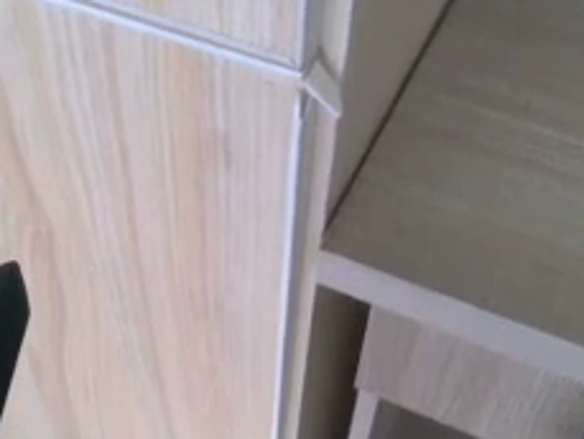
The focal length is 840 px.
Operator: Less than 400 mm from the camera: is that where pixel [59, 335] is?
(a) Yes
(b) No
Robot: b
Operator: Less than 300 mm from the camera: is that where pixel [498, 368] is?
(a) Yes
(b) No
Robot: b
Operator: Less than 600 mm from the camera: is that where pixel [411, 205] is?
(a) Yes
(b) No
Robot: a
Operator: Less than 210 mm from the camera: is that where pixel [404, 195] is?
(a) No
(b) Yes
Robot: a
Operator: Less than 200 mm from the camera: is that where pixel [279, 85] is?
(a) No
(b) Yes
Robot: a
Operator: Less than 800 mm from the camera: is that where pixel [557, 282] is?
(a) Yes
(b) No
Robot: a
